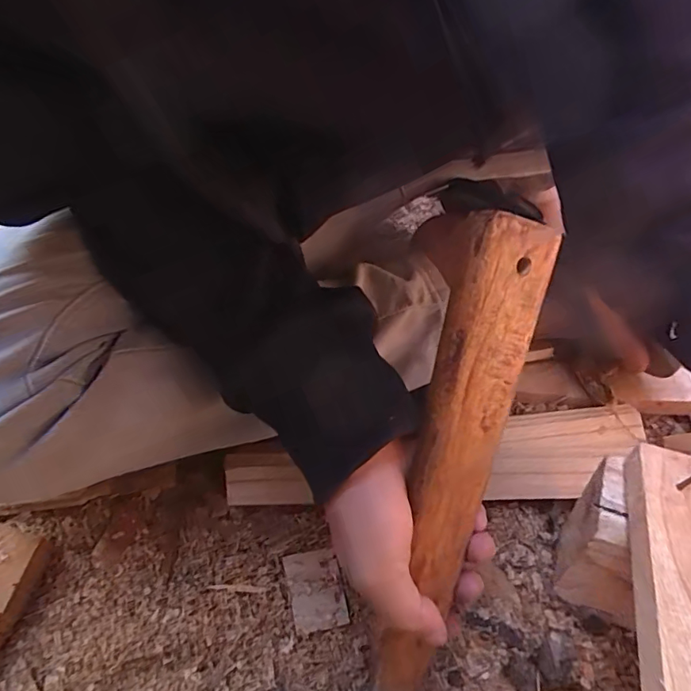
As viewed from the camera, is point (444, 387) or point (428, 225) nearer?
point (444, 387)

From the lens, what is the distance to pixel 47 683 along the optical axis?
0.308 m

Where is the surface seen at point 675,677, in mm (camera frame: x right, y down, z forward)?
(141, 143, 201)

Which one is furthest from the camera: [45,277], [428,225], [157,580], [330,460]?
[428,225]

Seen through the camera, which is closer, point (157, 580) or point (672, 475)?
point (672, 475)

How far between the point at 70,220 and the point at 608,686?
457 millimetres

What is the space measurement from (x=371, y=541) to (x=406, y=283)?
0.223 m

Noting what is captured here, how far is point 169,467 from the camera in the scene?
39.7 centimetres

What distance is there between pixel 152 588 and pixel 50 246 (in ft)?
0.770

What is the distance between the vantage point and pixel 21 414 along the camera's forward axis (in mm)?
258

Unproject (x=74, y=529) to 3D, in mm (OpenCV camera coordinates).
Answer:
(-201, 138, 360)

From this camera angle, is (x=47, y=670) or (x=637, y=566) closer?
(x=637, y=566)

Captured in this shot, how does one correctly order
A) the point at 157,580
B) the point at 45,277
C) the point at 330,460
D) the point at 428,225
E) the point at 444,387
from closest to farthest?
1. the point at 444,387
2. the point at 330,460
3. the point at 45,277
4. the point at 157,580
5. the point at 428,225

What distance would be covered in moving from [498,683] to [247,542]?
0.197m

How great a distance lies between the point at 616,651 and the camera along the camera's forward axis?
32.8cm

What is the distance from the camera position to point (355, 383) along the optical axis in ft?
0.907

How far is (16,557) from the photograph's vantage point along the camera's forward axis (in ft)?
1.081

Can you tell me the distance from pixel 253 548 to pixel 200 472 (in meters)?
0.077

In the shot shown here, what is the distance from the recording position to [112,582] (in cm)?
34.5

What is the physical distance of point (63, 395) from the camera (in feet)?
0.866

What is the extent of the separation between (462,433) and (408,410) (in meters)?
0.040

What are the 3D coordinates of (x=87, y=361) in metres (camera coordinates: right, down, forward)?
(-0.141, 0.011, 0.275)

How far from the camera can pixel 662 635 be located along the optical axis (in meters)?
0.214
